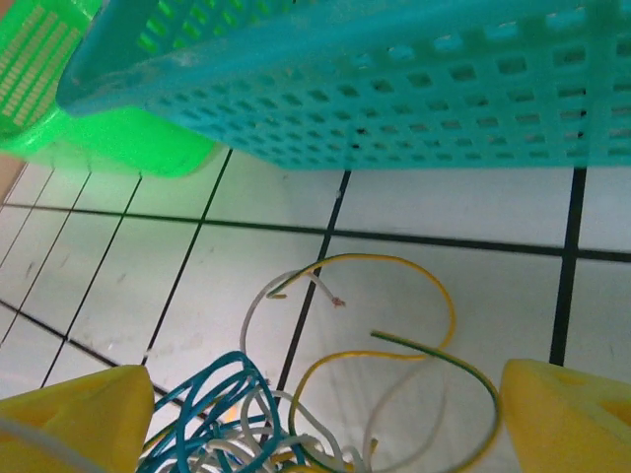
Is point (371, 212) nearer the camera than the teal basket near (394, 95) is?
Nope
